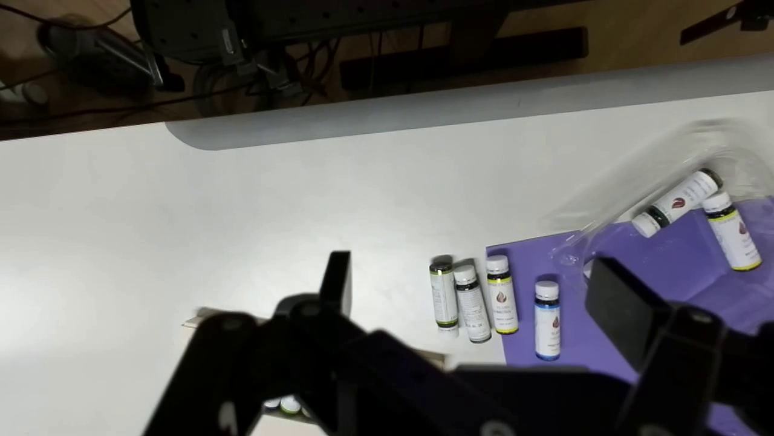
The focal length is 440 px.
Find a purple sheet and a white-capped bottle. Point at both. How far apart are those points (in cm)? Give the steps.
Purple sheet: at (675, 261), depth ≈ 44.2 cm
White-capped bottle: at (498, 273), depth ≈ 44.1 cm
Offset in the image plane ≈ 17.7 cm
Depth offset = 44.2 - 44.1 = 0.1 cm
Total distance = √(offset in the image plane² + depth offset²) = √(17.7² + 0.1²) = 17.7 cm
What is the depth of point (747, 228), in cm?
42.9
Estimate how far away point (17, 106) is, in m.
1.301
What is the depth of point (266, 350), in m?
0.109
